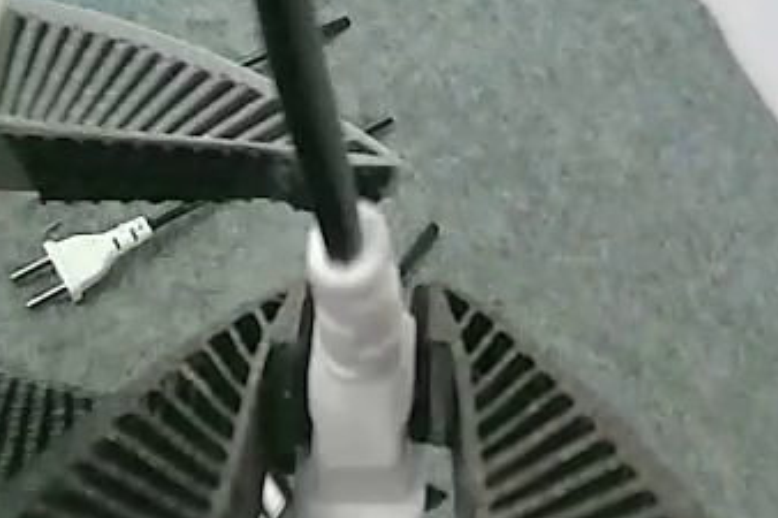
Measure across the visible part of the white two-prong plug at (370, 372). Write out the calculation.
Real size ≈ 1.3 cm
Edge pixels: (309, 372), (415, 372)
Size in the image = 415 - 309 = 106 px
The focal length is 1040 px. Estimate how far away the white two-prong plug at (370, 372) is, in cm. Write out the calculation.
Depth = focal length * real size / size in the image = 1040 * 1.3 / 106 = 12.8 cm
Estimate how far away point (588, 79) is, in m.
0.554
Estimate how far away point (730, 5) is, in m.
0.605
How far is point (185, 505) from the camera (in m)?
0.094
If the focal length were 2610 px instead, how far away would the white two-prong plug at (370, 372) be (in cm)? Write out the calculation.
Depth = focal length * real size / size in the image = 2610 * 1.3 / 106 = 32.0 cm
